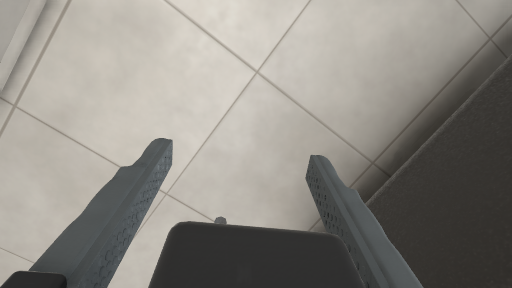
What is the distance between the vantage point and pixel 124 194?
0.105 m

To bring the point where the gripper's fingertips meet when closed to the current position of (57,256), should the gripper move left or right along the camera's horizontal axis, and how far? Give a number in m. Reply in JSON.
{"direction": "left", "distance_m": 0.045}

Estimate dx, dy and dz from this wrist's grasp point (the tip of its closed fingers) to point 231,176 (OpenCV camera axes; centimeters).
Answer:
(-8.9, 12.1, 95.2)

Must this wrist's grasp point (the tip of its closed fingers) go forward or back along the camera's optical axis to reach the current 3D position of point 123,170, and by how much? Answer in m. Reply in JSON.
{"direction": "back", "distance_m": 0.047}

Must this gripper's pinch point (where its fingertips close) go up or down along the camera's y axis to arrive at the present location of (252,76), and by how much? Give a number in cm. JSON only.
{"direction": "up", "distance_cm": 24.9}

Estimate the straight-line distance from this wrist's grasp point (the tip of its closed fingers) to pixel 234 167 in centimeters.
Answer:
94.7

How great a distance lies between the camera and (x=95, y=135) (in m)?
1.024

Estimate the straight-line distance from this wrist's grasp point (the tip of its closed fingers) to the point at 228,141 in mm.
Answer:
906

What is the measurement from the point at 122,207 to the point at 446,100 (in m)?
1.265

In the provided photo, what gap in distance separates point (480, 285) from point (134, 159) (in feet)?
3.486

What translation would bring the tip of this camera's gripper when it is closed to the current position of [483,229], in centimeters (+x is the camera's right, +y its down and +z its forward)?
(49.5, 17.3, 43.0)

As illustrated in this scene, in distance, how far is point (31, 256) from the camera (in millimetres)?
1180

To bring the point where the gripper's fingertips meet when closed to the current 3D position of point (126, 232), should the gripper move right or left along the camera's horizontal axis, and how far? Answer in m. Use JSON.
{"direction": "left", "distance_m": 0.037}

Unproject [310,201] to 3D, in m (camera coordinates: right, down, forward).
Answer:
(0.231, 0.244, 1.187)

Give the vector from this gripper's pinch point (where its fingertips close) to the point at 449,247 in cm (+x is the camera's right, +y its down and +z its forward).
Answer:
(44.7, 22.5, 46.6)

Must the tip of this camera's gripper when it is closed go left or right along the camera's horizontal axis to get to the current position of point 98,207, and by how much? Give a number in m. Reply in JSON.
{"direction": "left", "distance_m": 0.046}

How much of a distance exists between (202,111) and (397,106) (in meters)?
0.738

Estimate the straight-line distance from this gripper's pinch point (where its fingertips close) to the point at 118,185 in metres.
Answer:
0.074

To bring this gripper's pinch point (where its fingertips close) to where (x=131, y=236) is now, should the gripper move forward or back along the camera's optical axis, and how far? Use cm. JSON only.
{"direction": "back", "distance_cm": 6.4}

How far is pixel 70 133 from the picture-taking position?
39.96 inches
